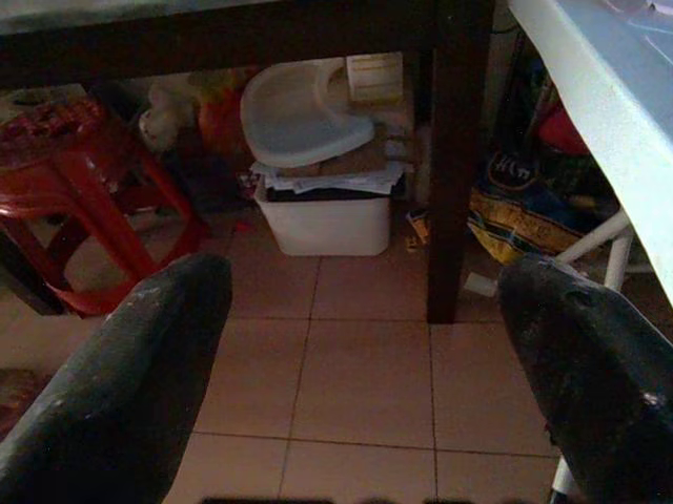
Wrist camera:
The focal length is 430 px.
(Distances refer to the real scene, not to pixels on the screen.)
Query: distance from point (191, 214) to point (643, 181)?
Result: about 41.3 in
Query: distance from point (387, 298) to point (5, 108)?
Result: about 43.3 in
Query: distance from point (285, 129) to point (159, 134)?
Result: about 14.6 in
Query: i need the depth for point (387, 298)
Result: about 39.1 in
Query: How far away from the viewer does point (5, 108) sit?
Result: about 44.1 in
Query: Please tell me the depth of point (119, 215) as seen from the camera.
Result: about 34.0 in
Query: Given point (159, 134) and point (643, 181), return the one closer to the camera.
Result: point (643, 181)
